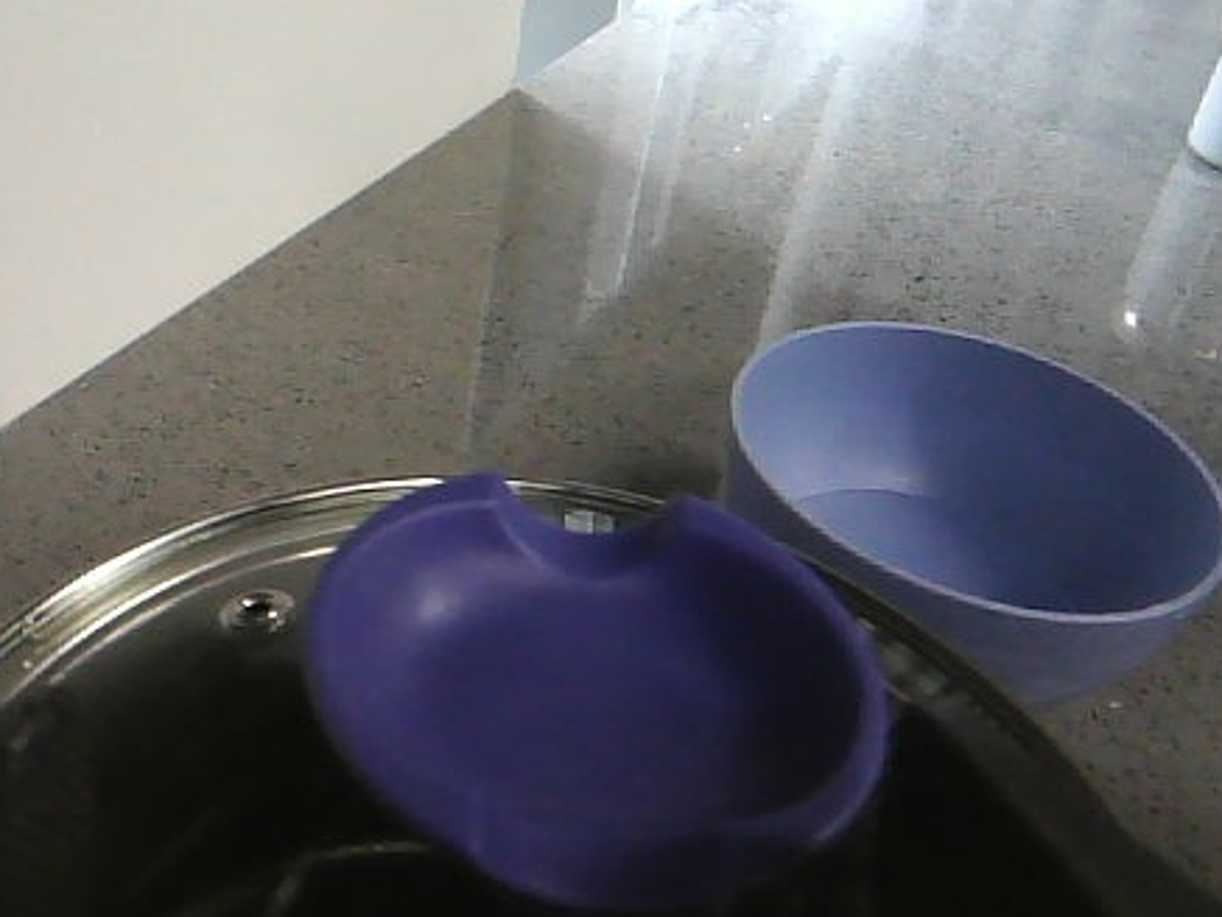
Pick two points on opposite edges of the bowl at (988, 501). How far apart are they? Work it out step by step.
True size: about 15.5 cm
Opposite edges: (770, 346), (1180, 623)
Apparent size = sqrt((1180 - 770)^2 + (623 - 346)^2) = 495 px
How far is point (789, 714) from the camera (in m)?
0.15
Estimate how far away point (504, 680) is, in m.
0.15
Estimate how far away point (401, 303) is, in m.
0.58
